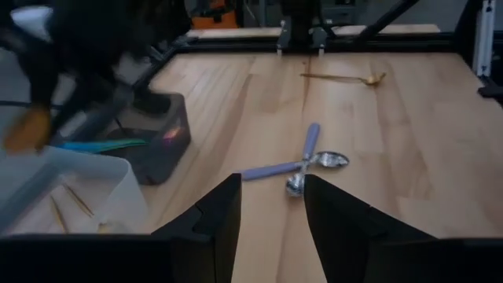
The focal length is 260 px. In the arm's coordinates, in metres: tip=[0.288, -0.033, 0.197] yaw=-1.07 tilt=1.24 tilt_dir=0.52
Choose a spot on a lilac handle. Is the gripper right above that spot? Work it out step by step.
Lilac handle: pixel (313, 130)
Where the gripper would land: below the picture
Gap right in the picture ≈ 0.080 m
Gap up in the picture ≈ 0.274 m
Picture right, in the arm's axes = (cos(yaw), sin(yaw)) = (cos(-1.07), sin(-1.07)) = (0.480, -0.877)
Picture up, in the arm's axes = (-sin(yaw), cos(yaw)) = (0.877, 0.480)
Move = gap right × picture right + gap up × picture up = 0.080 × (0.480, -0.877) + 0.274 × (0.877, 0.480) = (0.279, 0.061) m
Target = tip + move = (0.288, -0.033) + (0.279, 0.061) = (0.567, 0.028) m
Length of the move = √(0.279² + 0.061²) = 0.286 m
Lined up (within 0.02 m)? 0.286 ≥ 0.02, so no
